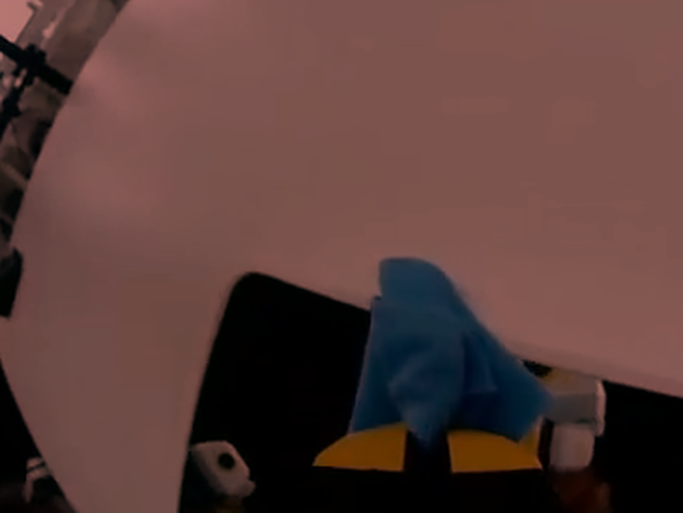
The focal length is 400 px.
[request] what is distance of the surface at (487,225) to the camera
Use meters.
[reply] By my estimate, the surface at (487,225) is 0.141 m from the camera.
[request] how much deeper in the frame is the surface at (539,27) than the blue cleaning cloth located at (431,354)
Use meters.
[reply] The additional distance from the camera to the surface at (539,27), beyond the blue cleaning cloth located at (431,354), is 0.048 m.
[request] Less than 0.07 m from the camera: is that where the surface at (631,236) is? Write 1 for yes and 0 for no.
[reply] 0
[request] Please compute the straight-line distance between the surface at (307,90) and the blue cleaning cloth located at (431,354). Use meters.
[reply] The surface at (307,90) and the blue cleaning cloth located at (431,354) are 0.164 m apart.
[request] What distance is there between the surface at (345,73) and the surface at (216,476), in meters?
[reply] Between the surface at (345,73) and the surface at (216,476), the distance is 0.217 m.
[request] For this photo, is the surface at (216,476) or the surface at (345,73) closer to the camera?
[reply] Looking at the surface at (216,476) and the surface at (345,73), the camera sits closer to the surface at (216,476).
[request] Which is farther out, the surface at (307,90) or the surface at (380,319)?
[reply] Of the surface at (307,90) and the surface at (380,319), the one with the larger depth is the surface at (307,90).
